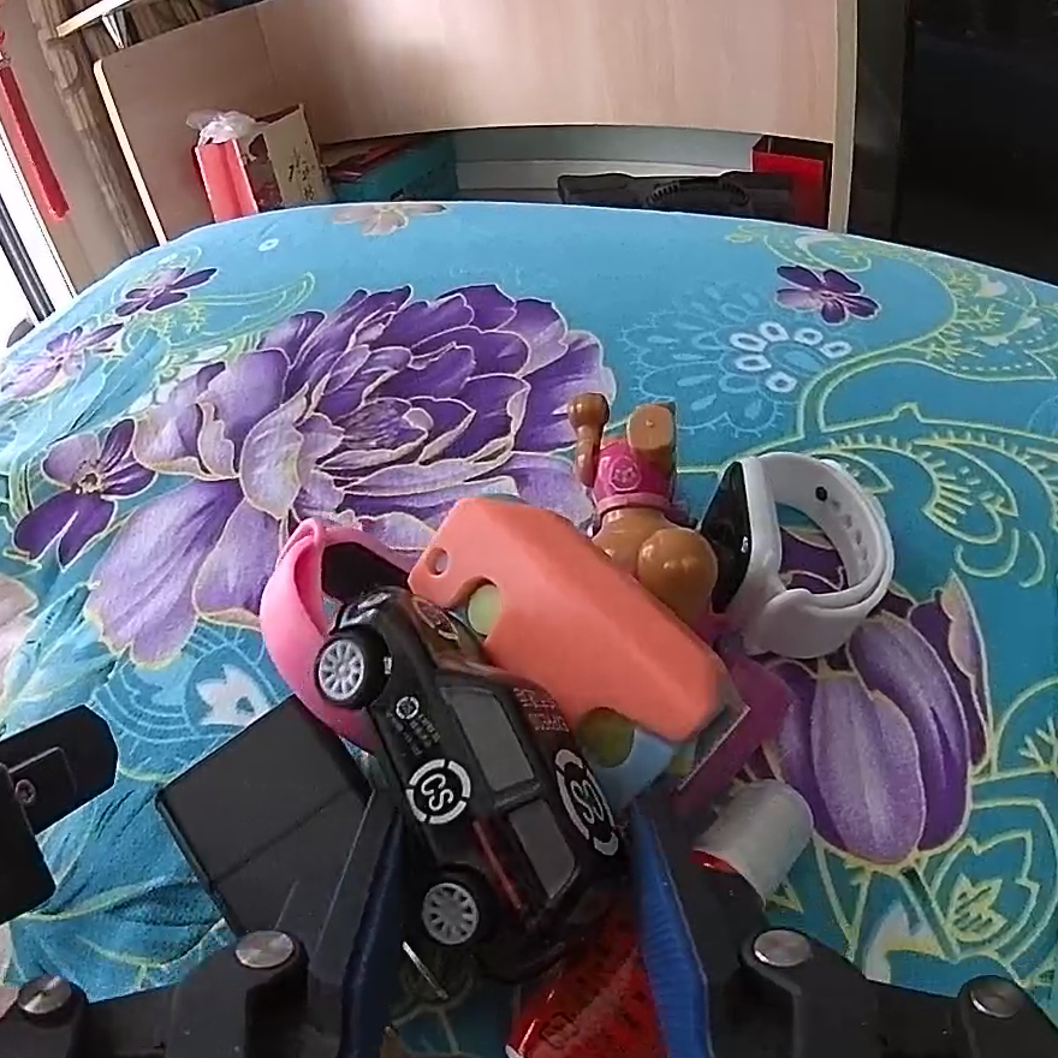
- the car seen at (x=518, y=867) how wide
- To fit around the car seen at (x=518, y=867), the fingers should spread 31 millimetres.
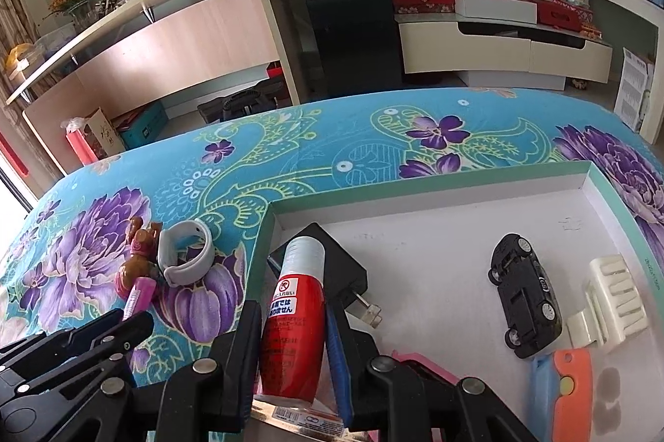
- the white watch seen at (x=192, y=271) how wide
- To fit around the white watch seen at (x=192, y=271), the fingers should spread 47 millimetres.
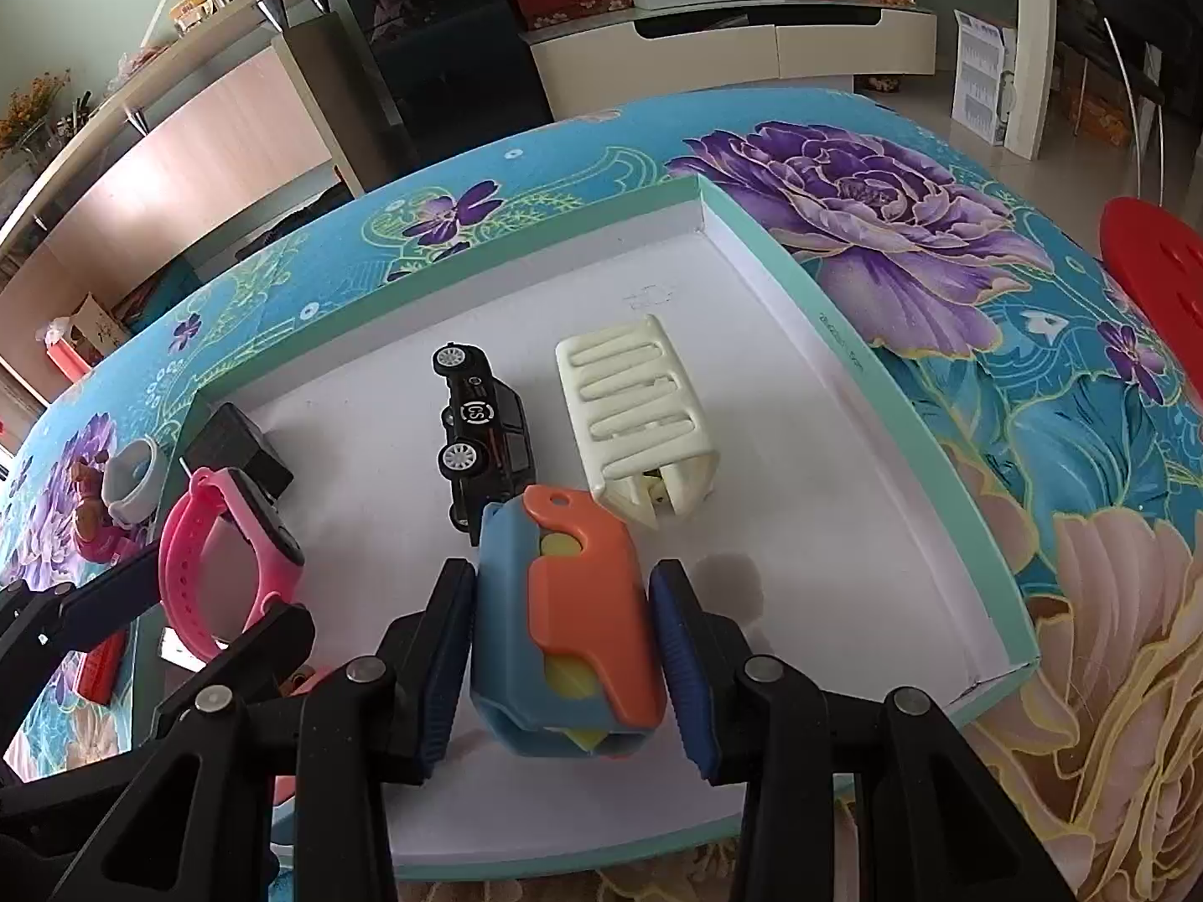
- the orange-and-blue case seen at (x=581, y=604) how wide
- To fit around the orange-and-blue case seen at (x=581, y=604), the fingers should spread 39 millimetres.
